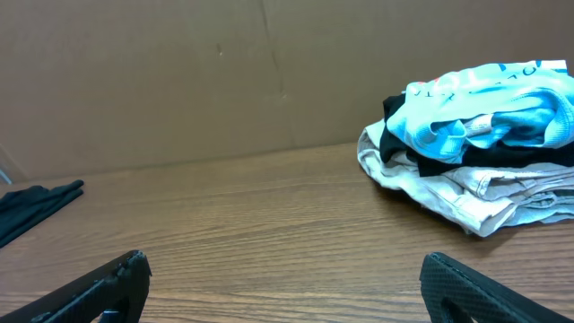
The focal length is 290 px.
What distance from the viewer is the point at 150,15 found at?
537 millimetres

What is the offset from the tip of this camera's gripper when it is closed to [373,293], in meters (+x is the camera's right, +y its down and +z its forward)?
(0.089, 0.098, 0.194)

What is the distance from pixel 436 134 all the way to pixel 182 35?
477 millimetres

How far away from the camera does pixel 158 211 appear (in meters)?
0.53

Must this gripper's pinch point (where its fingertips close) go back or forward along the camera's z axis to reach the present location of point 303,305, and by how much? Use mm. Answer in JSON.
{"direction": "forward", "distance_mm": 198}

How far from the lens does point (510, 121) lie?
301 mm

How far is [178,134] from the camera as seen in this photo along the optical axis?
67.0 cm

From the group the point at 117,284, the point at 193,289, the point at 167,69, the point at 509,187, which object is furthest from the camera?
the point at 167,69

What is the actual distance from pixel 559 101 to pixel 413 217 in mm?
191

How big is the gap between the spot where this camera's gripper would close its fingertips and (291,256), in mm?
277

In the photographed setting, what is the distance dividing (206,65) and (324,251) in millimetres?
421

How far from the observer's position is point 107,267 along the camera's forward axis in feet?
0.25

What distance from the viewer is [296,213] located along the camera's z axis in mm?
435

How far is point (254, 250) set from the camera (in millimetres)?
382

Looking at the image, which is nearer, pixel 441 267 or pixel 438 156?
pixel 441 267

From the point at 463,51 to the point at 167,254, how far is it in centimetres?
58.5

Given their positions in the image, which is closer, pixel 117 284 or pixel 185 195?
pixel 117 284

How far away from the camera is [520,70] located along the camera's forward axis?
35.5 centimetres

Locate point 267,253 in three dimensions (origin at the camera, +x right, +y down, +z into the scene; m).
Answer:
(-0.021, 0.119, 0.372)

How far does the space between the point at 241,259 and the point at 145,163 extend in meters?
0.48

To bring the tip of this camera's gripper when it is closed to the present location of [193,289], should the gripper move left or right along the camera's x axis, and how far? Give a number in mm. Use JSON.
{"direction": "left", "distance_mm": 108}

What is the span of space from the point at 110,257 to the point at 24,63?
0.52 meters

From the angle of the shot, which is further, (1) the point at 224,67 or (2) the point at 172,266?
(1) the point at 224,67

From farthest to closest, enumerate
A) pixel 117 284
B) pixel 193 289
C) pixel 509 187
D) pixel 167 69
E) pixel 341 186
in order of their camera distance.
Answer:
1. pixel 167 69
2. pixel 341 186
3. pixel 193 289
4. pixel 509 187
5. pixel 117 284

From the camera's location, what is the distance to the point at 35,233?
1.787 feet

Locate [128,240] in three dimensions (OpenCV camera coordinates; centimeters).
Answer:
(-24.9, 12.9, 46.2)

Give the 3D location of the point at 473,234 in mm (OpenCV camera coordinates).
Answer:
(216, 85, 328)
